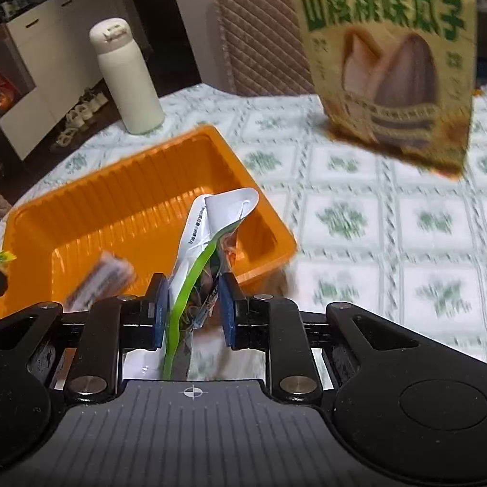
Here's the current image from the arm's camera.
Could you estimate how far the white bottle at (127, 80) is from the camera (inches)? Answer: Roughly 20.1 inches from the viewpoint.
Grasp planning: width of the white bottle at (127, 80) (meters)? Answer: Probably around 0.067 meters.
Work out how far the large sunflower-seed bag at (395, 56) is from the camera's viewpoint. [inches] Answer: 11.3 inches from the camera.
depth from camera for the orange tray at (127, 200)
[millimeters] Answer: The camera is 418 millimeters from the orange tray at (127, 200).
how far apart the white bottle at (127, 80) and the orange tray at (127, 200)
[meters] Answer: Around 0.201 meters.
